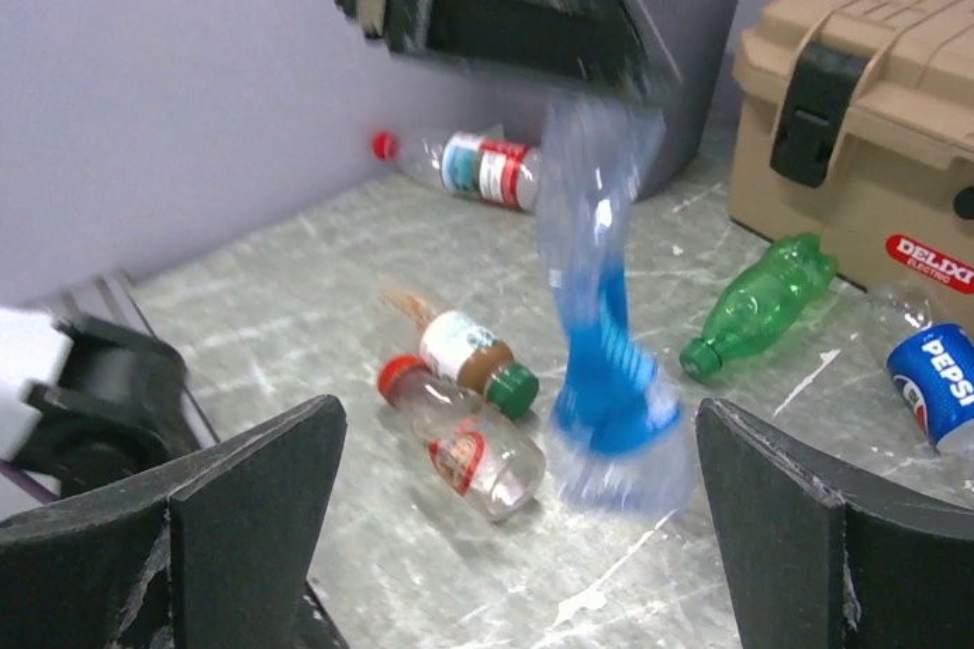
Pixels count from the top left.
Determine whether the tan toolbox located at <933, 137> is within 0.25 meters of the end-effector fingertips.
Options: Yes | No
No
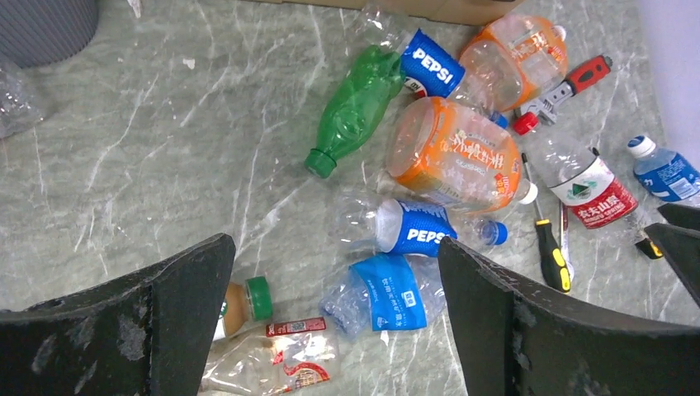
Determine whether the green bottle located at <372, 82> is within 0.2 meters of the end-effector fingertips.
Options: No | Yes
No
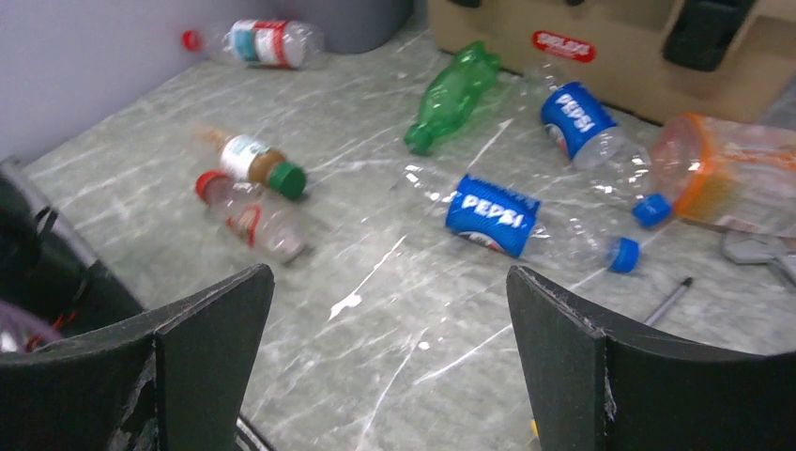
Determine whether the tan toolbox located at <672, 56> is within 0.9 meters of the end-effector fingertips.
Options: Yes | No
Yes
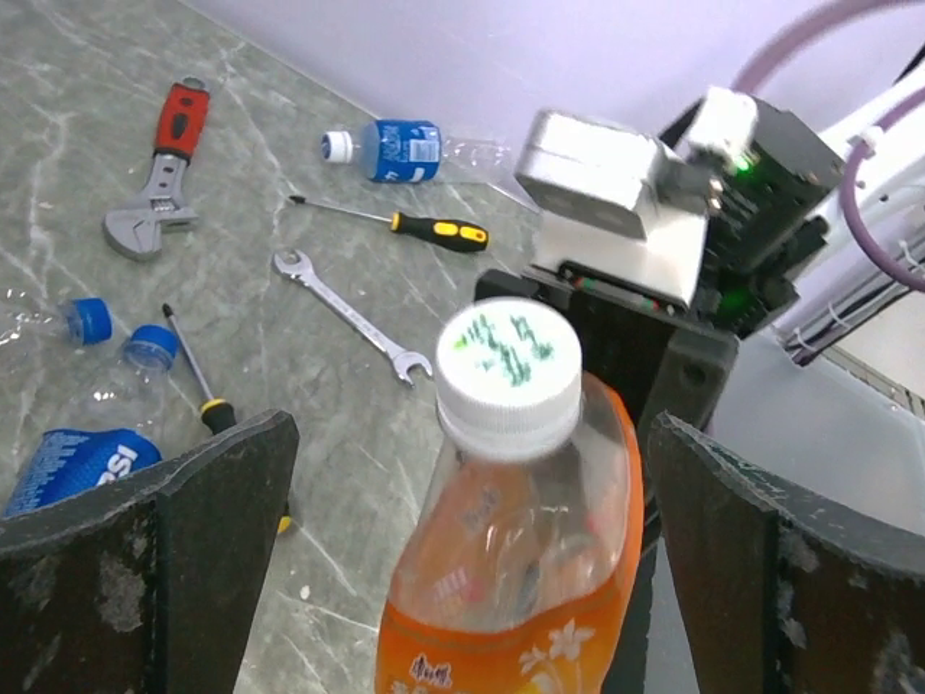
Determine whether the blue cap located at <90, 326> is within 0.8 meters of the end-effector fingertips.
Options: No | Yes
Yes
